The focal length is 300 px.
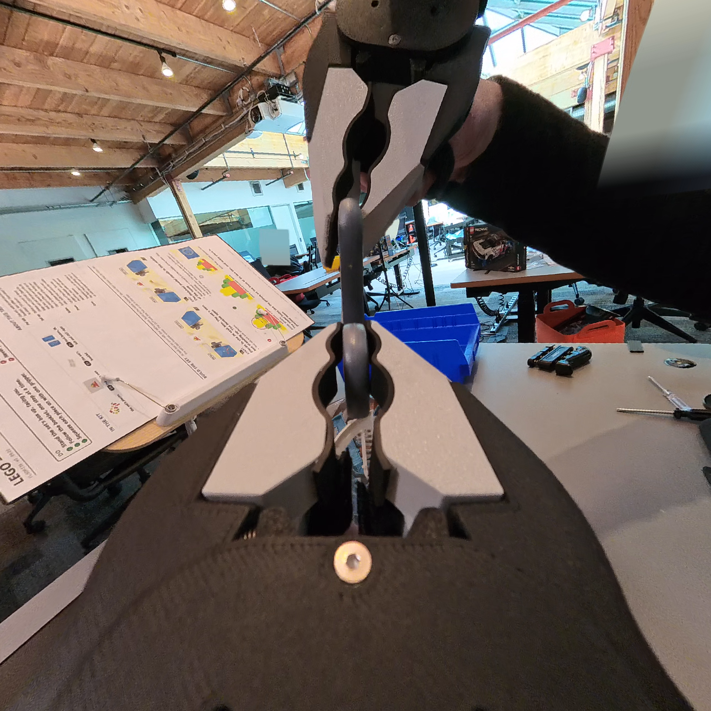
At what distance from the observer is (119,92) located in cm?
364.1

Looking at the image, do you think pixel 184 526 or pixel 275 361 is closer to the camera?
pixel 184 526

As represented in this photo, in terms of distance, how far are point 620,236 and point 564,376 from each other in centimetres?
33.2

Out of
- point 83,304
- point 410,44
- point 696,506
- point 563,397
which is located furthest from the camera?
point 563,397

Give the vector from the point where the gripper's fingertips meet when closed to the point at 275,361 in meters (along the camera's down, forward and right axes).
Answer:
(0.025, 0.338, -0.131)

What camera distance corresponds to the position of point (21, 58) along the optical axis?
9.782 feet

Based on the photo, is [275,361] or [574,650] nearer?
[574,650]

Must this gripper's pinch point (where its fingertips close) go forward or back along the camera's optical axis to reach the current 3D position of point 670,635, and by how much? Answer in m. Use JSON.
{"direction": "forward", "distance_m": 0.064}

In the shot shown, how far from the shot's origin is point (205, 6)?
10.007ft

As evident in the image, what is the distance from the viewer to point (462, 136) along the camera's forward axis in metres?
0.20

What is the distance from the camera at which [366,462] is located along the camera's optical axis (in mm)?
411

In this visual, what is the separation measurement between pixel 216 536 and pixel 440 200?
305 mm

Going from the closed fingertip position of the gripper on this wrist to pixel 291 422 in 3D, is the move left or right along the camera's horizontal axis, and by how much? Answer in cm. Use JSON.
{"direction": "left", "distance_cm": 1.7}

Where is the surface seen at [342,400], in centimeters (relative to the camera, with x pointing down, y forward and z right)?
(9.1, 59.7, -2.6)

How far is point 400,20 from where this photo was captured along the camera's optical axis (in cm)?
14.8

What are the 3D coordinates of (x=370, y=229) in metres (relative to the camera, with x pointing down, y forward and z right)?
(-0.065, 0.154, 0.008)

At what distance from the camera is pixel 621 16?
3850 millimetres

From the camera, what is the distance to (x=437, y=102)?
5.85 inches

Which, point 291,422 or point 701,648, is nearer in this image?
point 291,422

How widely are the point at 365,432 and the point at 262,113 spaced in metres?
4.77

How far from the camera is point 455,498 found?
63 millimetres

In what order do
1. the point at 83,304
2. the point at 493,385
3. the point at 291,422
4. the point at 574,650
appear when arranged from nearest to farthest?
the point at 574,650, the point at 291,422, the point at 83,304, the point at 493,385

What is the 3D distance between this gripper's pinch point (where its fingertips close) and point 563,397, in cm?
46.9

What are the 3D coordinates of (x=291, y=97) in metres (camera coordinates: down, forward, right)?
(-3.422, 3.952, -0.846)

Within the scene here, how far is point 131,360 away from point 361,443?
33.3 cm

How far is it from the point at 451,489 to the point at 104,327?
49.5cm

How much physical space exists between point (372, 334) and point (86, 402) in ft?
1.27
